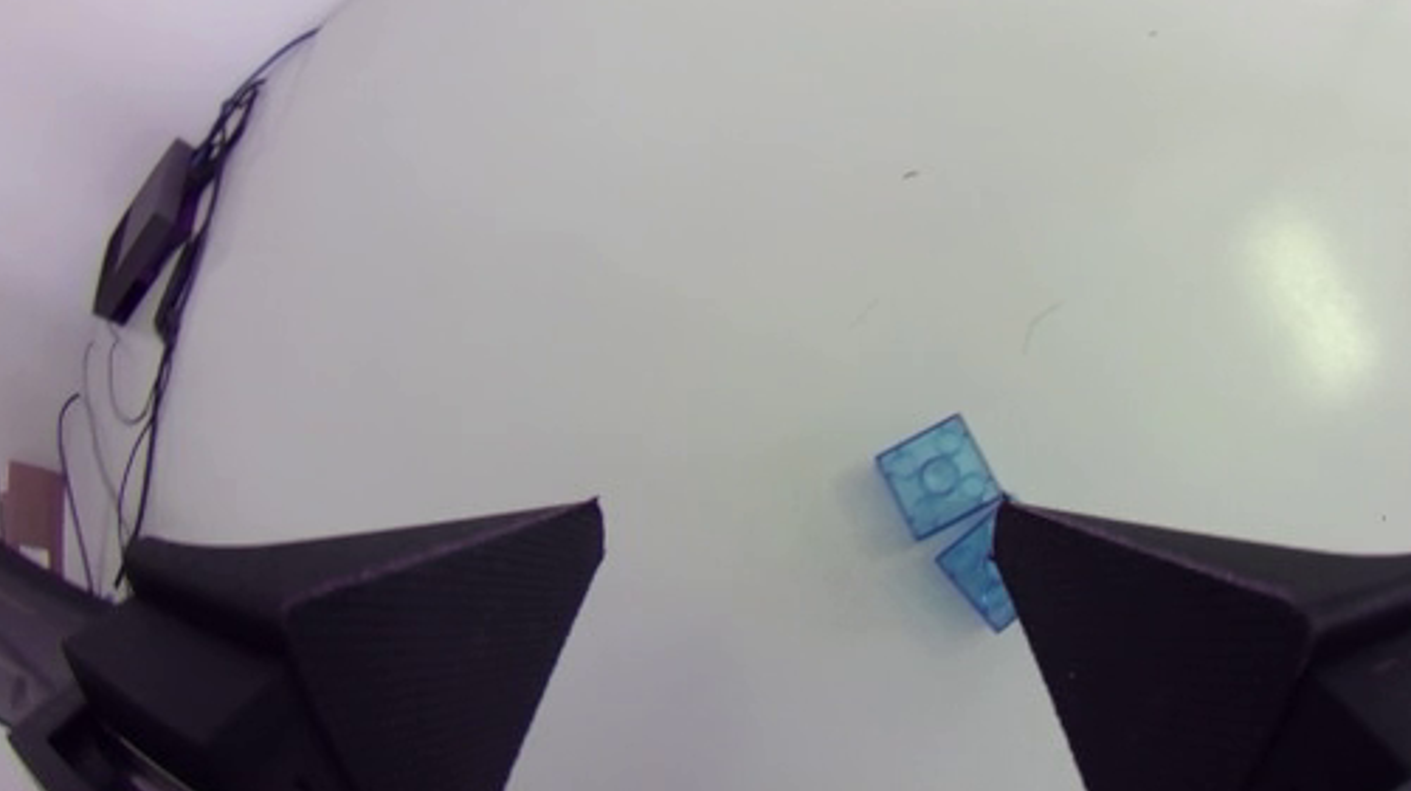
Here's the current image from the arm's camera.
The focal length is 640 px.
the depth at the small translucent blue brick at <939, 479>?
It's 19.3 centimetres away.

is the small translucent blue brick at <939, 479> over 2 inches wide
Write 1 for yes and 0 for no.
0

